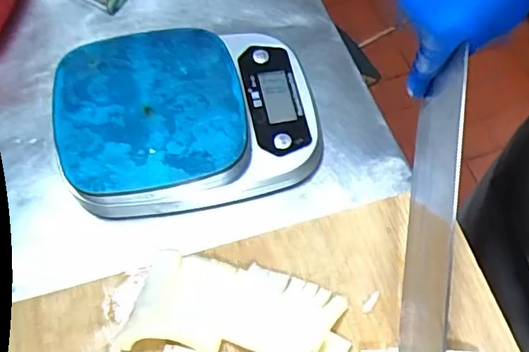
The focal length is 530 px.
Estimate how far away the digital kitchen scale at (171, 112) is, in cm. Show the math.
Endpoints: (52, 127), (321, 127)
Real span ≈ 20.4 cm
Span in pixels = 321 - 52 = 269 px
Distance from the camera = focal length * real span / span in pixels = 530 * 20.4 / 269 = 40.2 cm
